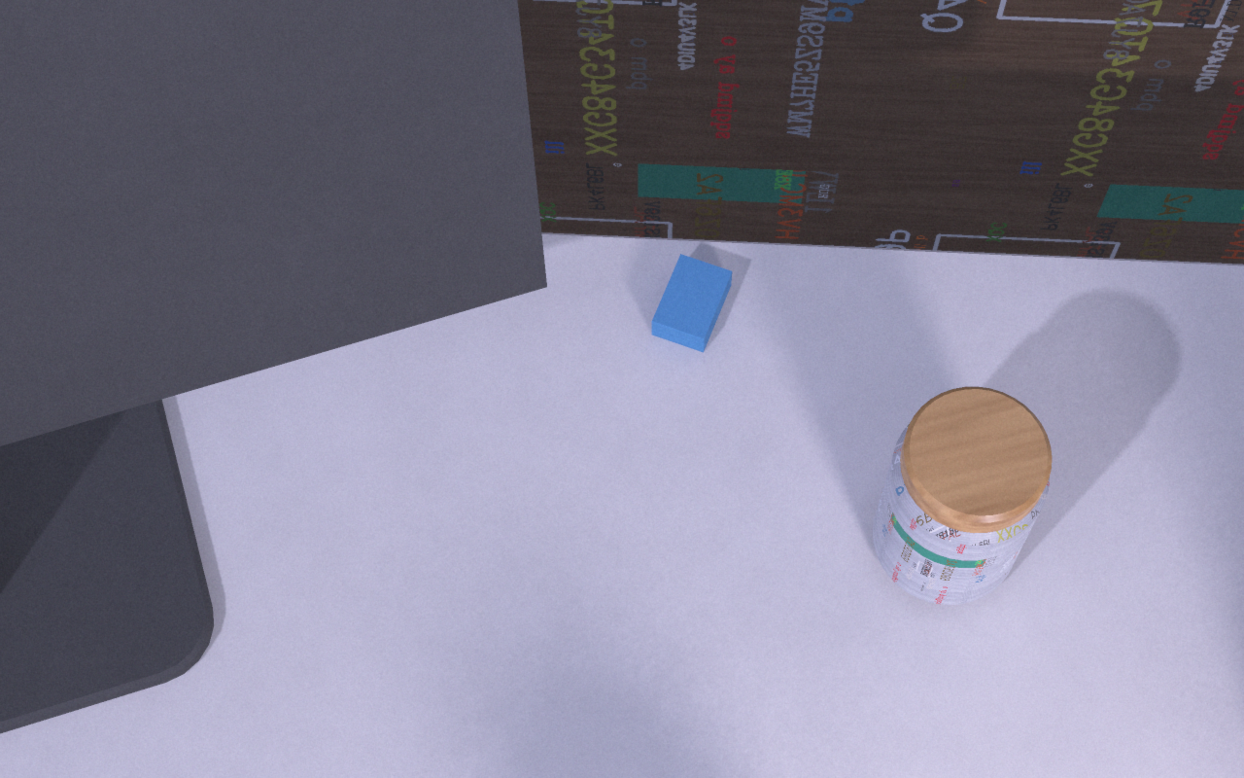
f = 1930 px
camera-nearest of the jar at 961,495 and the block at 691,302: jar
distance from camera to the point at 812,191 (cm): 143.0
the point at 1229,769 z-depth (cm): 77.0
